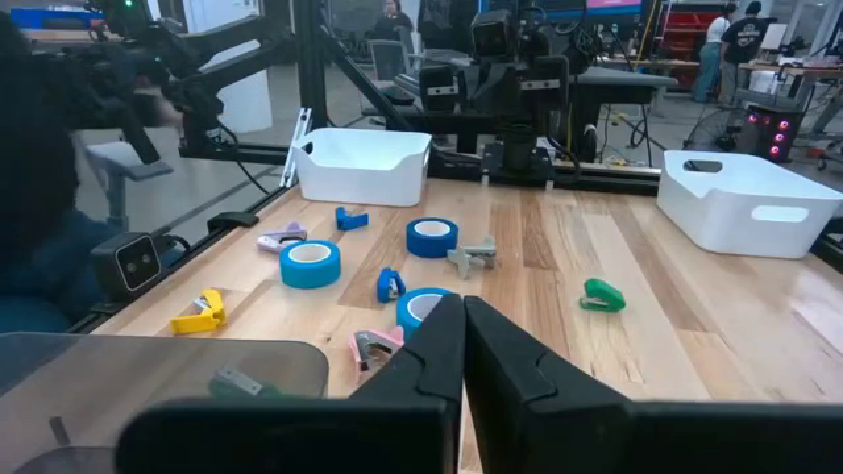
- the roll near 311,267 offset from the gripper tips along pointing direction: 28.8 centimeters
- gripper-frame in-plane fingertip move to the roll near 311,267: Left by 12.0 centimeters, then down by 12.0 centimeters
